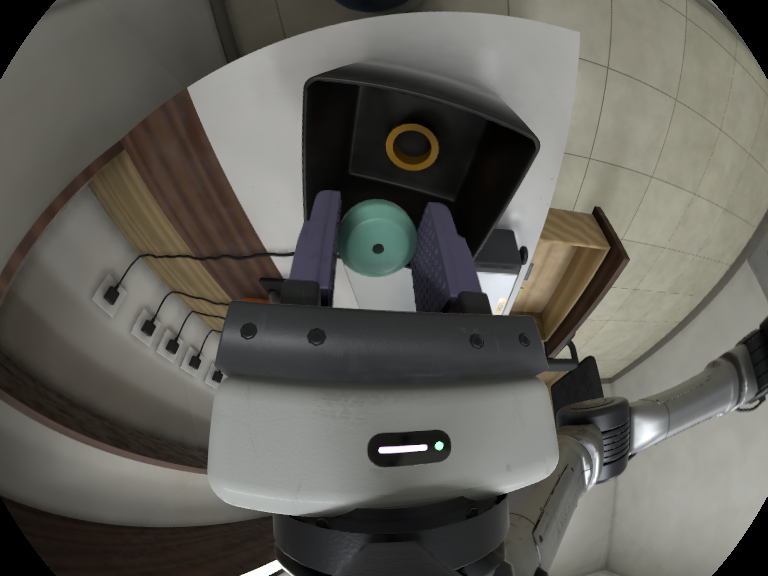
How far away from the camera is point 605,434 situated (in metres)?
0.18

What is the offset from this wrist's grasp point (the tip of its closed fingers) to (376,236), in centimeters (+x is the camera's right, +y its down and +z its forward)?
(-0.1, 0.7, -0.7)

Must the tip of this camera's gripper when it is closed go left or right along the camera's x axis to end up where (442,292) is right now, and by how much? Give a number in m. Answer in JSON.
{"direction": "right", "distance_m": 0.024}

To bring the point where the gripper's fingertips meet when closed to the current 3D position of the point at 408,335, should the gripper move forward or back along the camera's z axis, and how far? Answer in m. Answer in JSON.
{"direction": "back", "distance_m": 0.060}

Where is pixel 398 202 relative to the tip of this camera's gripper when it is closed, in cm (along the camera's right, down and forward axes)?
(1.6, -5.1, 11.4)

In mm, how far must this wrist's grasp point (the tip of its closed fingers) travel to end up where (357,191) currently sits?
132

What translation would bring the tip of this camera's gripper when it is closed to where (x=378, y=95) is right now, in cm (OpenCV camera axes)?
(-0.2, -13.5, 5.7)

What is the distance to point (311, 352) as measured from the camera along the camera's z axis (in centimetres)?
6.0

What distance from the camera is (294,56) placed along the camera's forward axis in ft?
0.53

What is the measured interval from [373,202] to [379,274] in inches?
1.44

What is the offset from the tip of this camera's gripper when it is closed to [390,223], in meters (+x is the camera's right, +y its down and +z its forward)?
(0.005, 0.001, -0.010)

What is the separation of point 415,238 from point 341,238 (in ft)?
0.12

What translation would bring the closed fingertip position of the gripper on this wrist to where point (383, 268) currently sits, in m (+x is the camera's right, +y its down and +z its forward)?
(0.002, 0.021, 0.004)

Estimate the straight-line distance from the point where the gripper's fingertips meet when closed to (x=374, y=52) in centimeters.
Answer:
16.4

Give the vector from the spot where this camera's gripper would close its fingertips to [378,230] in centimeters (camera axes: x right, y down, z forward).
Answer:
(0.0, 0.4, -0.8)

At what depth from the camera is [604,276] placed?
41.0 cm

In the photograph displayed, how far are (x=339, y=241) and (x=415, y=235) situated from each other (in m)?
0.04

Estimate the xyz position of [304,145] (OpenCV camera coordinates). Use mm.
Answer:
(-45, -81, 130)

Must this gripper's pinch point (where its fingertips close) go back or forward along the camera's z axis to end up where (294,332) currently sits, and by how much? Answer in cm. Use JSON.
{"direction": "back", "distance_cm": 6.6}

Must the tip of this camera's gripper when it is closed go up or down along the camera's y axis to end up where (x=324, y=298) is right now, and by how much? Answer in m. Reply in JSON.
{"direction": "down", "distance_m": 0.034}
